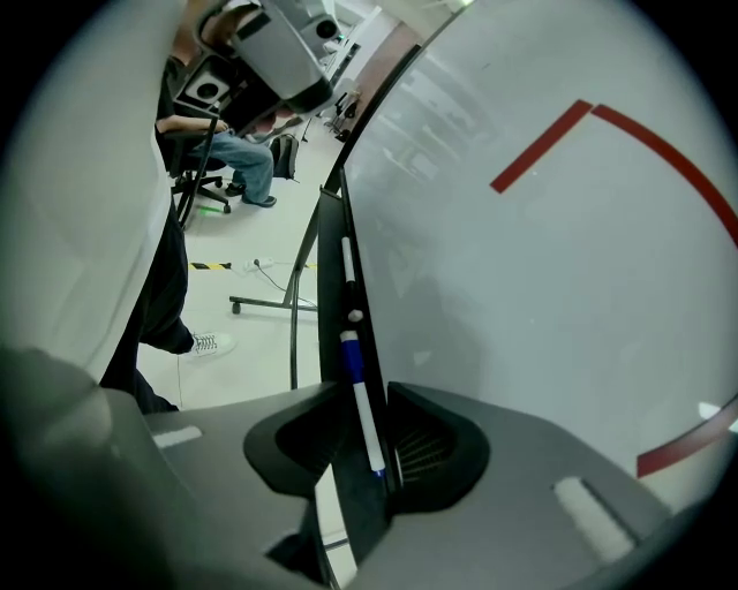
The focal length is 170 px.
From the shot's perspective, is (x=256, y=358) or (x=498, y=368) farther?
(x=256, y=358)

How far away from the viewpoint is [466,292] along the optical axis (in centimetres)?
8.5

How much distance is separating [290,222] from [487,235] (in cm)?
146.0

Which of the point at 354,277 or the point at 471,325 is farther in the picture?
the point at 354,277

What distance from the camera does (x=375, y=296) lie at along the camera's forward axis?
6.21 inches

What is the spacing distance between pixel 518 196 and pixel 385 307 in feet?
0.379

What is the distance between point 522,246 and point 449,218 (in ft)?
0.163

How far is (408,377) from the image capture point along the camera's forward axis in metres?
0.108

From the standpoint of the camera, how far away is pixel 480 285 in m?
0.079

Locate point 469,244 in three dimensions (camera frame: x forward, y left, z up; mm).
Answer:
(86, -55, 27)

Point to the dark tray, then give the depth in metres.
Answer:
[343,288], 0.175 metres

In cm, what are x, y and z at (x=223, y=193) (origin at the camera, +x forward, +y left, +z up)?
(102.8, 117.2, 81.3)

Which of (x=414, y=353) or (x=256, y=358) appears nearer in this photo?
(x=414, y=353)

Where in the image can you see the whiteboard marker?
(360,392)

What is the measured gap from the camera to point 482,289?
0.077m

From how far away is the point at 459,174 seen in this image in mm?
94

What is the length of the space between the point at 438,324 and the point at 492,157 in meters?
0.107

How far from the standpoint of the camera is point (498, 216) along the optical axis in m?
0.072

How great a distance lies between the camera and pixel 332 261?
187 millimetres
